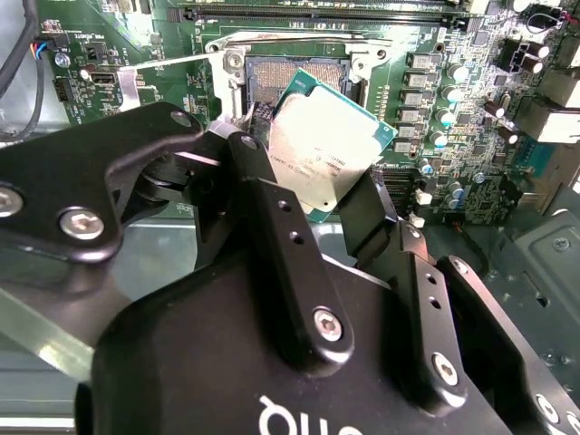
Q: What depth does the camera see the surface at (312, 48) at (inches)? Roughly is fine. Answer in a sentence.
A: The surface at (312, 48) sits about 8 inches away.
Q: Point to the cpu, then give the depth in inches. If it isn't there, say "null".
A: (327, 149), 6 inches
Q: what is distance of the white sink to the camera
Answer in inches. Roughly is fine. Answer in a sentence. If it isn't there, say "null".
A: null
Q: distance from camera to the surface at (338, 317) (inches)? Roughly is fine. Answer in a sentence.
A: The surface at (338, 317) sits about 3 inches away.
